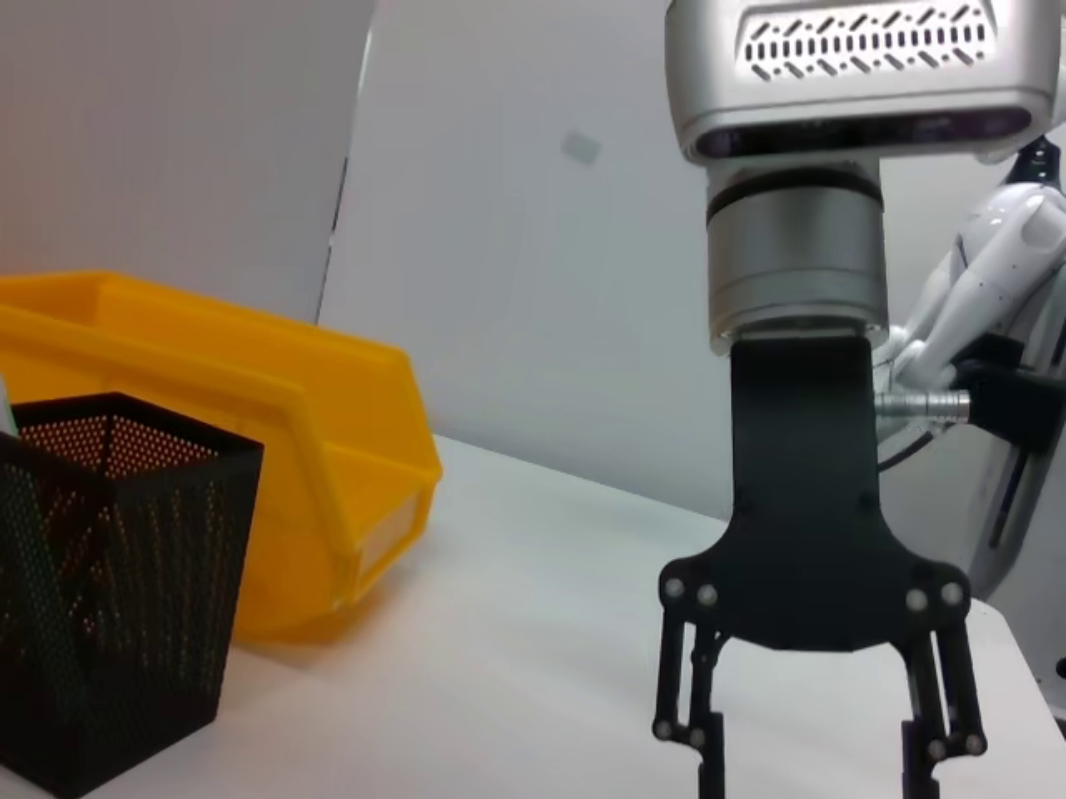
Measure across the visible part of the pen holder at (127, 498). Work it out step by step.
Actual size ≈ 13.3 cm
Edges: (131, 398), (131, 766)
Apparent size = 766 - 398 = 368 px
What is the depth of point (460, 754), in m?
0.405
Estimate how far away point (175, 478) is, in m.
0.326
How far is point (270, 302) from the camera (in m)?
0.830
